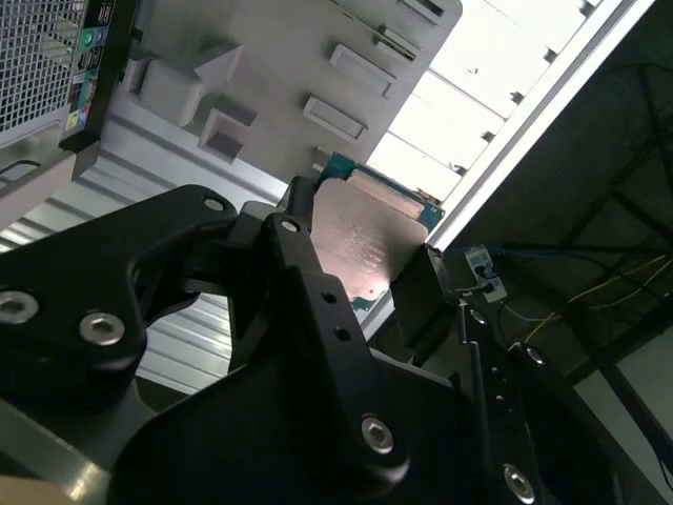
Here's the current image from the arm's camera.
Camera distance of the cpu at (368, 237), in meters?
I'd estimate 0.147m.

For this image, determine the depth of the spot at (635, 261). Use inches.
Somewhere near 56.5in.

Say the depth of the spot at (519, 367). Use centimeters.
Roughly 10.6cm.

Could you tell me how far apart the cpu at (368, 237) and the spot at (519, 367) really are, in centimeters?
Close to 6.4cm.

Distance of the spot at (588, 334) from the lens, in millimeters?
1417mm, roughly.

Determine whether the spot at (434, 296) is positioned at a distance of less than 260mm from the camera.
Yes.

